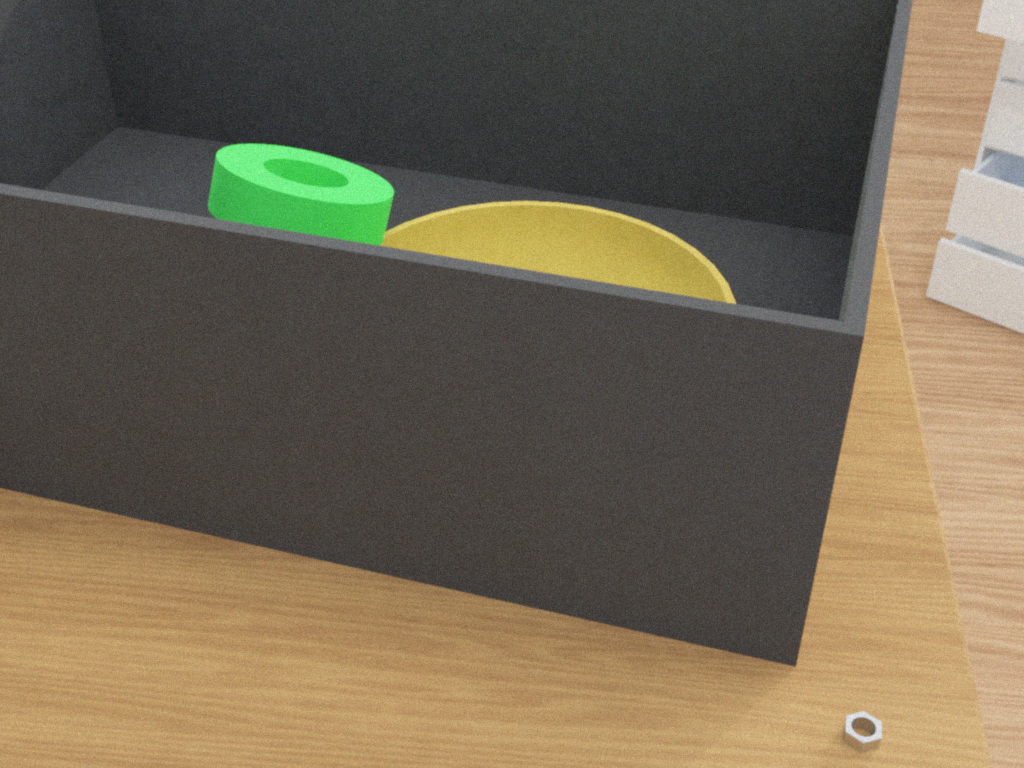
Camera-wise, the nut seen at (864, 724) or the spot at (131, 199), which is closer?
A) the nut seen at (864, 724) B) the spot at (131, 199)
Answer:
A) the nut seen at (864, 724)
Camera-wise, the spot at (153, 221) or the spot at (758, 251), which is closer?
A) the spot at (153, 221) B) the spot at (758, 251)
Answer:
A) the spot at (153, 221)
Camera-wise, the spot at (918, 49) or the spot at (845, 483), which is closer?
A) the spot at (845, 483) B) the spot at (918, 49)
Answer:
A) the spot at (845, 483)
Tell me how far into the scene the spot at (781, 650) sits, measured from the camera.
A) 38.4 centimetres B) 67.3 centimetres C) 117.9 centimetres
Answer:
A) 38.4 centimetres
